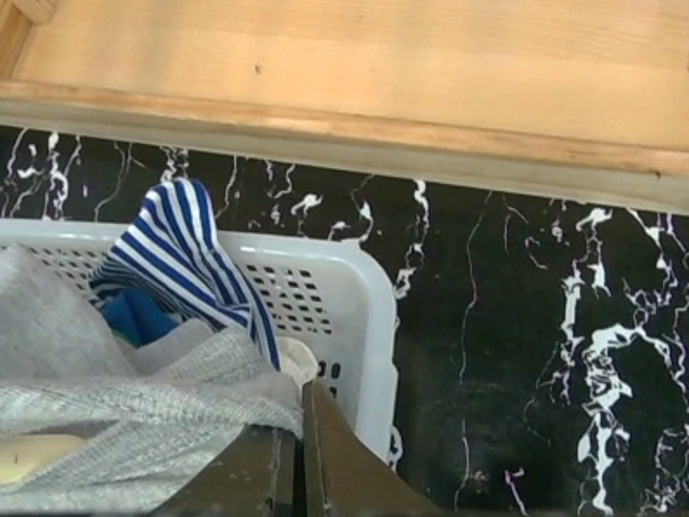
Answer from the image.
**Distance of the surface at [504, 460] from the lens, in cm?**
40.2 cm

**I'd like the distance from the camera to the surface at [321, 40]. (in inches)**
20.4 in

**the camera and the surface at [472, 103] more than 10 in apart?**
yes

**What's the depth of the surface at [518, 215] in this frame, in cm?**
45.0 cm

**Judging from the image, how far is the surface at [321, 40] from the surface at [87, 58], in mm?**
201 mm

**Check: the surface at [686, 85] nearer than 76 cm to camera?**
yes

